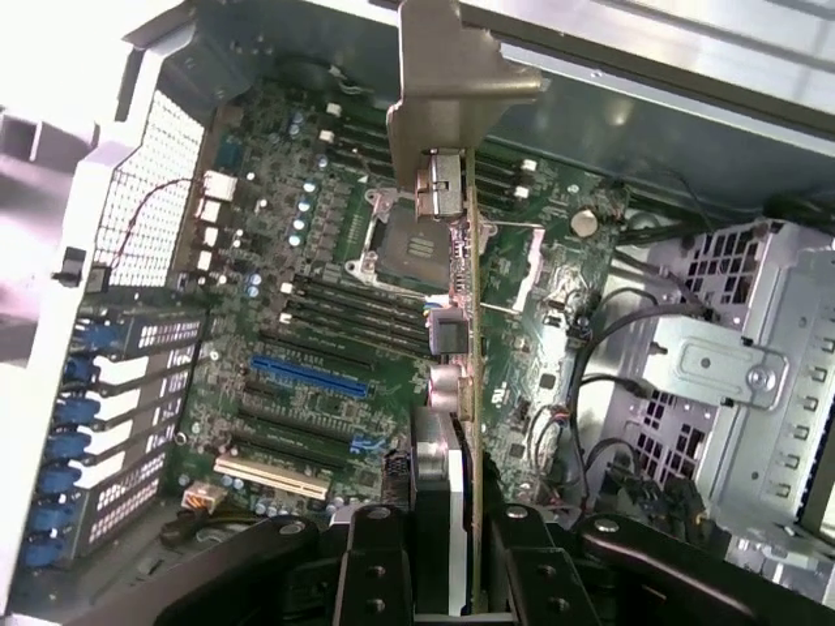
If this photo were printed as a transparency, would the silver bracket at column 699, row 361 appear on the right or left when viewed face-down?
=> left
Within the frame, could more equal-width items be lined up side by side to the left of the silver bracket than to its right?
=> yes
